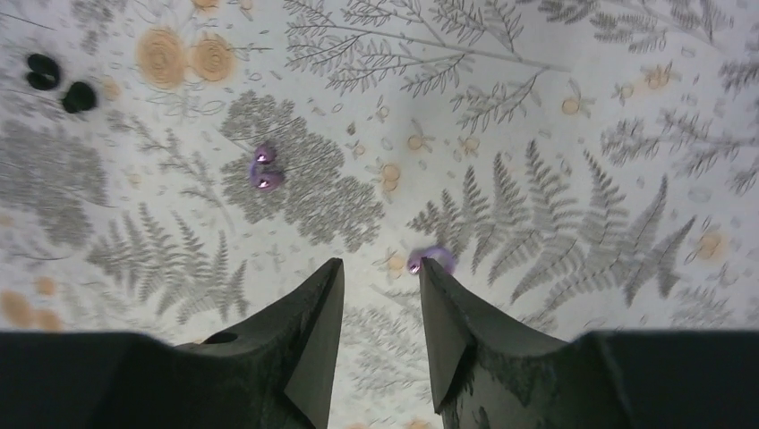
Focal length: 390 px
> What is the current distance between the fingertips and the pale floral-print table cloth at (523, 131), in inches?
Approximately 5.0 in.
